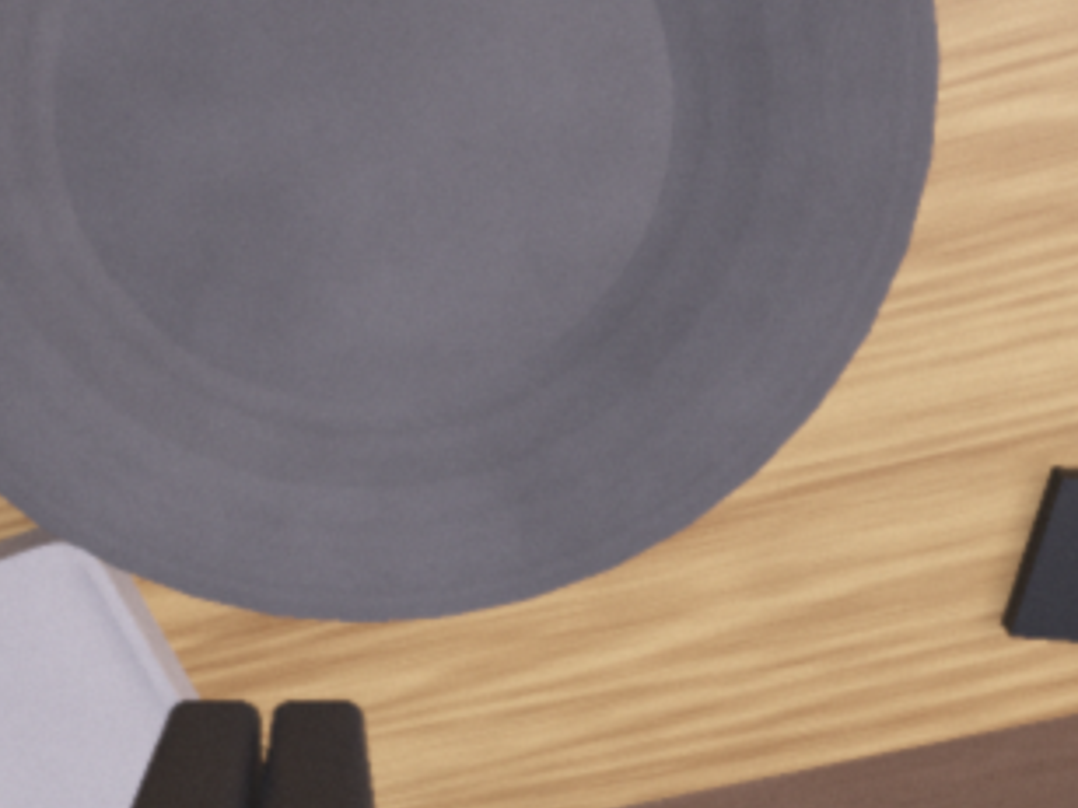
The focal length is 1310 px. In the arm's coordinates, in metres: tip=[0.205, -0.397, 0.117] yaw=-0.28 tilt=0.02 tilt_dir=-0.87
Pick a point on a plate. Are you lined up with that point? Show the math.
Plate: pixel (362, 85)
Spot straight below the gripper: (340, 136)
Offset right in the image ≈ 0.005 m
Offset up in the image ≈ 0.011 m
Image right, in the arm's axes = (cos(yaw), sin(yaw)) = (cos(-0.28), sin(-0.28)) = (0.961, -0.276)
Image up, in the arm's axes = (-sin(yaw), cos(yaw)) = (0.276, 0.961)
Move = offset right * image right + offset up * image up = 0.005 * (0.961, -0.276) + 0.011 * (0.276, 0.961) = (0.008, 0.009) m
Goal = tip + move = (0.205, -0.397) + (0.008, 0.009) = (0.213, -0.388) m
Distance to move = sqrt(0.008^2 + 0.009^2) = 0.012 m
Lined up (within 0.02 m)? 0.012 < 0.02, so yes
